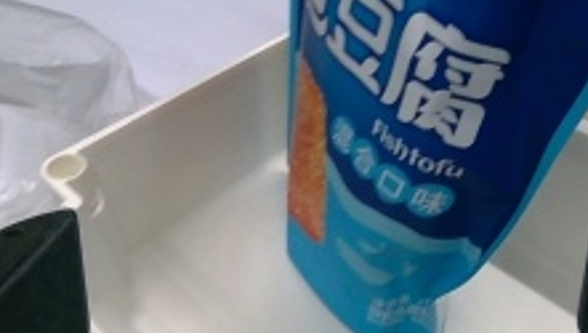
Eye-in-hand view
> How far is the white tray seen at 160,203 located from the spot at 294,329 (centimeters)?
9.6 cm.
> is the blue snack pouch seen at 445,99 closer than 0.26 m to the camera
Yes.
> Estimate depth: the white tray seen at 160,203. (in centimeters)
30.7 cm.
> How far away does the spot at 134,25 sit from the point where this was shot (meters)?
0.490 m.
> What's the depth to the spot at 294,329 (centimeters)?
28.0 cm.
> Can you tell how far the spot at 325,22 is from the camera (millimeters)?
225 mm.
